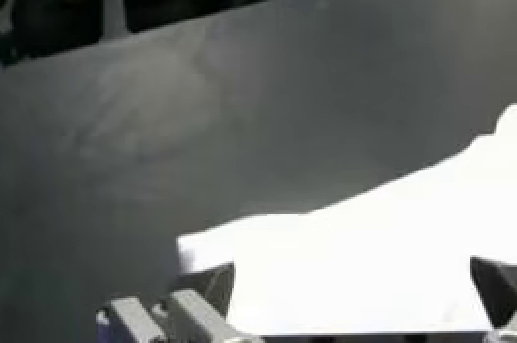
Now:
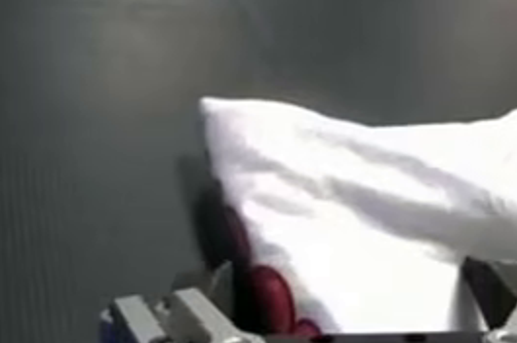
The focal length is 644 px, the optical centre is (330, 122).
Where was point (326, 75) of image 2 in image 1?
[323, 152]
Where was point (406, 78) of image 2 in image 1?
[397, 127]
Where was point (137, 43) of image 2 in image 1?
[150, 183]
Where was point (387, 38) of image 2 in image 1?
[371, 88]
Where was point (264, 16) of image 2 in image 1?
[254, 109]
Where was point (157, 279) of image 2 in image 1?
out of view
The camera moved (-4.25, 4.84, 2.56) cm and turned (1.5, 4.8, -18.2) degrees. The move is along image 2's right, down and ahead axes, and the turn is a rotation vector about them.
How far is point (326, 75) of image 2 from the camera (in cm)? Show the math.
In image 1: (323, 152)
Lens distortion: small
With the camera's turn undone = (323, 152) rotated by (-1.5, -4.8, 18.2) degrees = (258, 157)
Parallax in y = 157 - 75 = 82 px
Pixels from centre = 157 - 122 = 35 px
Depth = (focal length × move down - pixels from centre × move ahead) / parallax = (644 × 4.84 - 35 × 2.56) / 82 = (3116.96 - 89.6) / 82 = 3027.36 / 82 = 36.9 cm
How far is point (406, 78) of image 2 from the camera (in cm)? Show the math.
In image 1: (397, 127)
Lens distortion: small
With the camera's turn undone = (397, 127) rotated by (-1.5, -4.8, 18.2) degrees = (336, 156)
Parallax in y = 156 - 78 = 78 px
Pixels from centre = 156 - 122 = 34 px
Depth = (focal length × move down - pixels from centre × move ahead) / parallax = (644 × 4.84 - 34 × 2.56) / 78 = (3116.96 - 87.04) / 78 = 3029.92 / 78 = 38.8 cm
